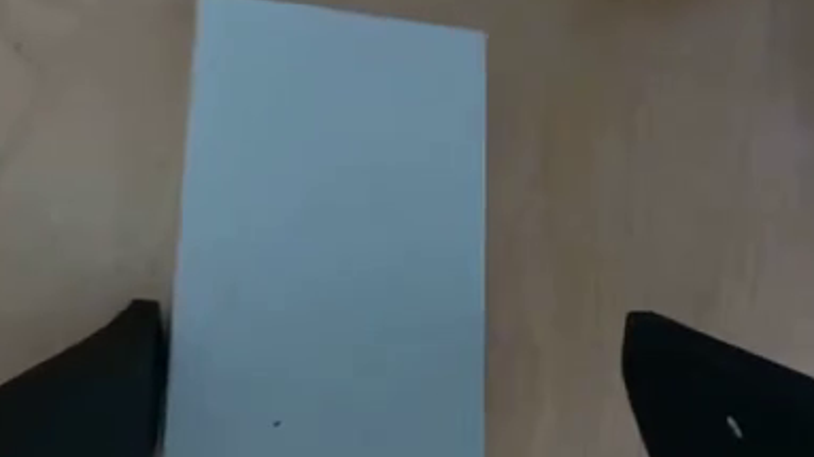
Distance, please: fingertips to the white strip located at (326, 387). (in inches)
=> 0.5 in
